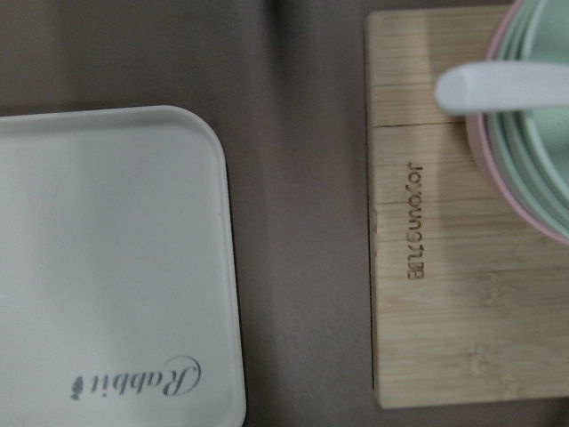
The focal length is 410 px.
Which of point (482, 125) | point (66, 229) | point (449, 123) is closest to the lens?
point (482, 125)

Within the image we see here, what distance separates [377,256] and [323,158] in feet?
0.226

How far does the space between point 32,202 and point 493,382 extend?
0.314m

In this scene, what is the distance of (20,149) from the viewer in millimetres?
254

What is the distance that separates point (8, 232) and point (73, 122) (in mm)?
83

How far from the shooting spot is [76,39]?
0.806 ft

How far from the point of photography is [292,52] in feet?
0.814

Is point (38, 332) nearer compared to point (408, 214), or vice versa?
point (408, 214)

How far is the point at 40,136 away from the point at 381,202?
21.2cm

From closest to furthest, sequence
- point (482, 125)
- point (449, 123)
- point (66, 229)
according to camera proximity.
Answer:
point (482, 125) → point (449, 123) → point (66, 229)

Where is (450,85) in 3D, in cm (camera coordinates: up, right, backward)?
(4.3, 5.6, -14.0)

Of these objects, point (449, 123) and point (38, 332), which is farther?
point (38, 332)

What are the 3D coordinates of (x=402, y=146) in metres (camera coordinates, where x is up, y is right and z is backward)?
(0.038, 0.068, -0.240)

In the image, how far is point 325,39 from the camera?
24.7 centimetres

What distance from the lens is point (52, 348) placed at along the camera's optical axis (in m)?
0.271

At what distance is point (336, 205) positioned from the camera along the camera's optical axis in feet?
0.855

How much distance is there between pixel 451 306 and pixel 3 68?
1.015ft

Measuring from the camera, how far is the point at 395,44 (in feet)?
0.766

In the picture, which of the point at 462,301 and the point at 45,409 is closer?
the point at 462,301

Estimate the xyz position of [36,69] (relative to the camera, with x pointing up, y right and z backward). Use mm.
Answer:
(86, -151, -248)

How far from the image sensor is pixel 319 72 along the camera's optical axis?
0.250 metres

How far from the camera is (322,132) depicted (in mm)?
254

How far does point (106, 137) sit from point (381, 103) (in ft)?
0.550
